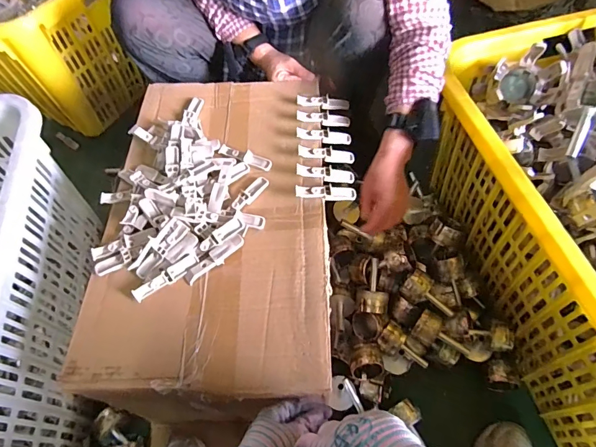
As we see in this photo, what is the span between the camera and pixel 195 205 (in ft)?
2.06

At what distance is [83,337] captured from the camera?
55.4 cm

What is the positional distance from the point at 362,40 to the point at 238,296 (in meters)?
0.50

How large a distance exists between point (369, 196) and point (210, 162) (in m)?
0.29

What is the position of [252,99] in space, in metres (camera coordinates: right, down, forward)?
(-0.092, -0.254, 0.798)

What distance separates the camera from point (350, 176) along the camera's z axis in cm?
69.2

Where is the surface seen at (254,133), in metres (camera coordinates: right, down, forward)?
(-0.084, -0.174, 0.754)

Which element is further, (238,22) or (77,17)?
(77,17)

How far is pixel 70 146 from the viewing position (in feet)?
4.25

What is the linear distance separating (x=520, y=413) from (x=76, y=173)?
139.6 centimetres

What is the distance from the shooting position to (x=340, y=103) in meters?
0.78

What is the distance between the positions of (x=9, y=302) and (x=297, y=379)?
1.541 ft

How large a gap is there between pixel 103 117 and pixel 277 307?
1.07 metres

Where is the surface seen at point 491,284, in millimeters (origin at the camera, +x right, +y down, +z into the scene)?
(401, 126, 807)

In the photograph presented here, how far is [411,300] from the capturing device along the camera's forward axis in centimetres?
77.4

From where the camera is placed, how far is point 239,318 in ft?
1.82

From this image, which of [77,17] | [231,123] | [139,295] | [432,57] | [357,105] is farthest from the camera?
[357,105]

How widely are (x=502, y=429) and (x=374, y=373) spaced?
0.26 m

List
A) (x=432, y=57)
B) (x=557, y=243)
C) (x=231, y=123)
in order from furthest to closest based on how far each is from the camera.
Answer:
(x=231, y=123) → (x=432, y=57) → (x=557, y=243)

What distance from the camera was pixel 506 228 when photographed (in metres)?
0.67

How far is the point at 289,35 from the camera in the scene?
873 mm

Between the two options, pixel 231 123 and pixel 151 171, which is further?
pixel 231 123
